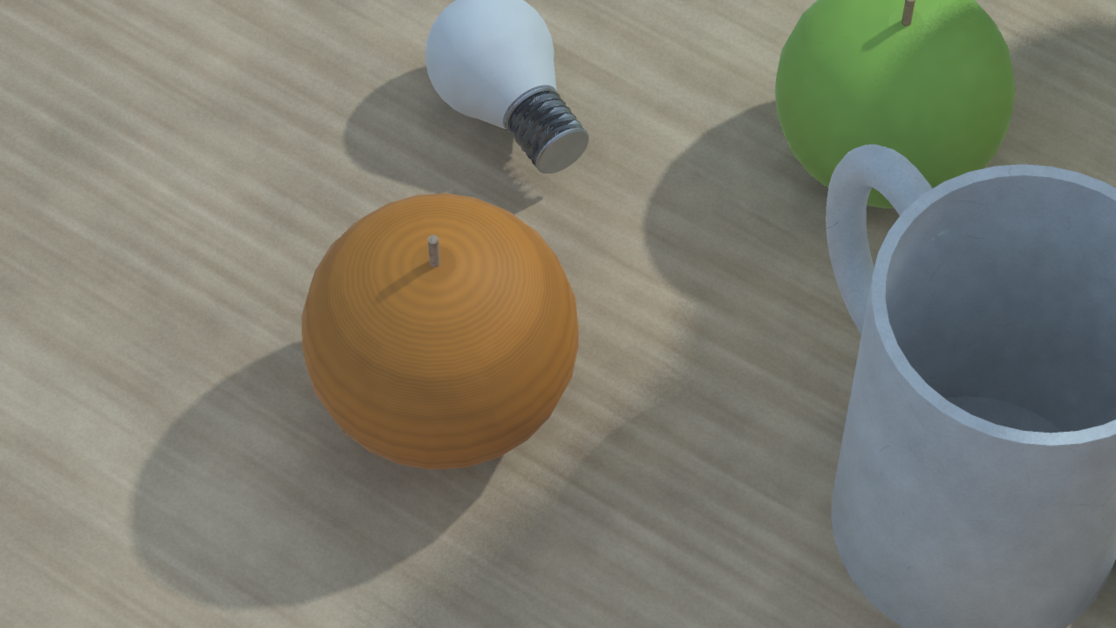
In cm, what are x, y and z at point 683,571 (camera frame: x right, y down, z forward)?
(3.1, 6.4, 65.4)

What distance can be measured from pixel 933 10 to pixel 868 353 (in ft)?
0.420

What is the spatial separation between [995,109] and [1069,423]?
8.2 centimetres

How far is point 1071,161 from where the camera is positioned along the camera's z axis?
2.356 ft

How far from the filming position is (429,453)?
63.6cm

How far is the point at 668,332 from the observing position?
27.18 inches

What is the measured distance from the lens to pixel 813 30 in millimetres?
680

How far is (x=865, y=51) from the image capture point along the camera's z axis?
0.668 meters

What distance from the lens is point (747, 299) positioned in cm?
69.6

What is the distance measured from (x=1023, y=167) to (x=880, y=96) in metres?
0.081

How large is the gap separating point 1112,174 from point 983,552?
157 mm

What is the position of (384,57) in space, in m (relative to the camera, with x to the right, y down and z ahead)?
(-0.048, -0.071, 0.737)

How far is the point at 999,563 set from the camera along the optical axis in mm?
603

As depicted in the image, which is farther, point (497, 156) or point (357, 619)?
point (497, 156)

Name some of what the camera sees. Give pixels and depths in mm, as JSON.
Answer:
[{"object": "bulb", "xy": [505, 77], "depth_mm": 699}]

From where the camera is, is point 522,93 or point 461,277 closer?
point 461,277

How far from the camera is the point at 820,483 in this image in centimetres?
66.7

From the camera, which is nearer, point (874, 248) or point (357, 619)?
point (357, 619)
